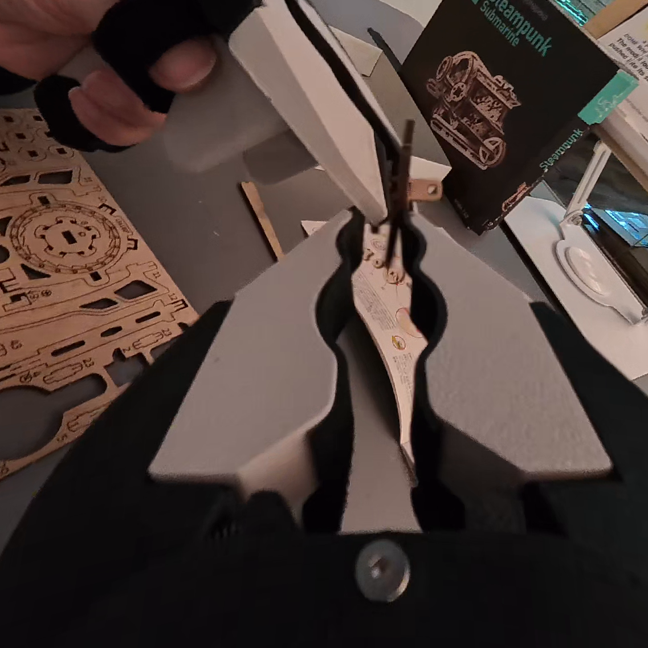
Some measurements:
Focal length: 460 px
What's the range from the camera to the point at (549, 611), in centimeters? Somewhere near 5 cm.
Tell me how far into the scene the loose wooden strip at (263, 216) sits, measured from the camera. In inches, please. 11 in, roughly.
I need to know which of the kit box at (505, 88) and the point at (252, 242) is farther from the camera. The kit box at (505, 88) is the farther one.
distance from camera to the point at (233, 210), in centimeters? 27 cm.
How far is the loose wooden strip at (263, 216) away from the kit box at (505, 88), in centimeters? ~23 cm
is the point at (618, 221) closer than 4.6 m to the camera yep
